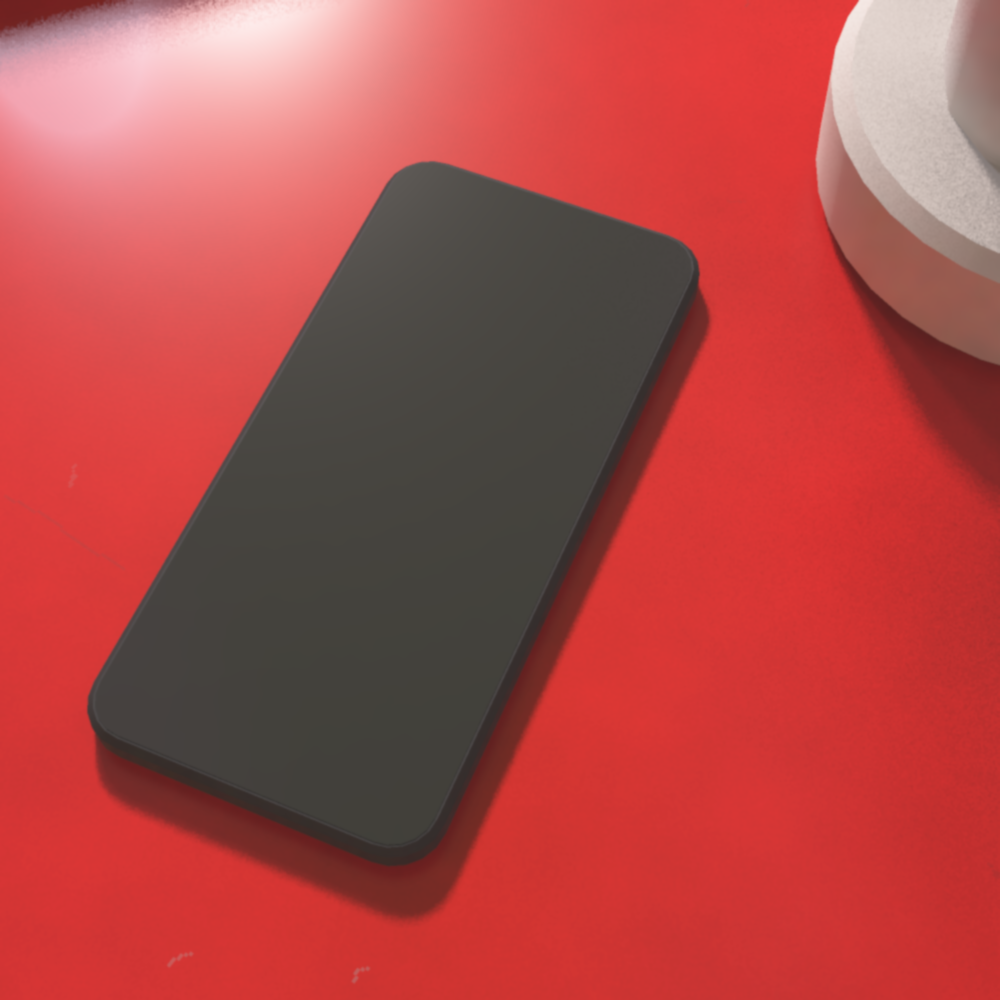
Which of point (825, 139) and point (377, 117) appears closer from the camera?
point (825, 139)

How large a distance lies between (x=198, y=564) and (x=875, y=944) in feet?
0.51

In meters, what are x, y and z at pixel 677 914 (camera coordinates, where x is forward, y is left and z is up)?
(0.356, -0.034, -0.079)

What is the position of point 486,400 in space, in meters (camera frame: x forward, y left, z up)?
(0.406, 0.003, 0.022)

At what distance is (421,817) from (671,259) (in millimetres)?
144

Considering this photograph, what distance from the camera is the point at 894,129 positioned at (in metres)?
0.41

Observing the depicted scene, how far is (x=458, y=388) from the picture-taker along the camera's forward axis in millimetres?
408

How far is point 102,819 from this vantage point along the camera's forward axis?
0.37 m

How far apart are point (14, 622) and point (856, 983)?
0.18 meters

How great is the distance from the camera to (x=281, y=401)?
0.41m

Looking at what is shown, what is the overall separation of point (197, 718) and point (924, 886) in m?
0.15

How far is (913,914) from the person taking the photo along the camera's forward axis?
35.5cm

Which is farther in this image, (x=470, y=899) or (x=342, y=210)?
(x=342, y=210)

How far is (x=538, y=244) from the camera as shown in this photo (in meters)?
0.43

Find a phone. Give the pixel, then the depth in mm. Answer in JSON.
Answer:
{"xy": [399, 513], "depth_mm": 392}

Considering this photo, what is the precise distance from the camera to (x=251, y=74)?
0.47m

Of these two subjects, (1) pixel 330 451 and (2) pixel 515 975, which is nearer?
(2) pixel 515 975

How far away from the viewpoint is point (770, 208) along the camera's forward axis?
1.447 ft
